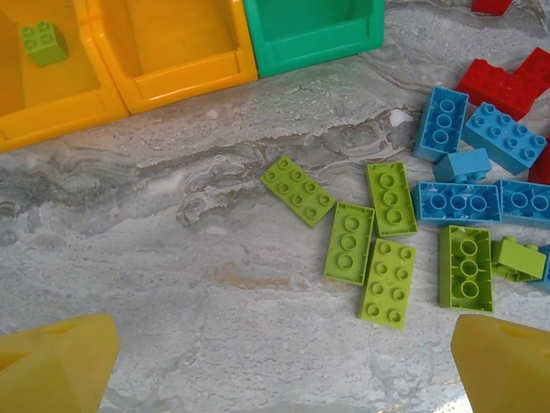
[request] If a scanner read this picture from top to bottom, which of the small light blue lego @ x=510, y=144 or the lime green lego @ x=384, y=301 would get scanned first? Answer in JSON.
[reply] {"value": "the small light blue lego"}
[request] Looking at a transparency of this image from the side where it reads correctly, is the small light blue lego @ x=510, y=144 to the left or right? Answer in JSON.
[reply] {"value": "right"}
[request] If you scatter-plot the objects' pixel coordinates on matplotlib's default y-up axes without inverting them, which of the square lime green plastic brick @ x=285, y=178 or the lime green lego @ x=384, y=301 is plotted higher? Answer in JSON.
[reply] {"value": "the lime green lego"}
[request] To spot the lime green lego @ x=384, y=301 near the beginning of an edge-to-edge sweep of the photo, should the sweep begin at the left or right edge? Answer in JSON.
[reply] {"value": "right"}
[request] From the camera's point of view, which way should the gripper move to reach the small light blue lego @ x=510, y=144, left or right? Answer in JSON.
[reply] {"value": "right"}
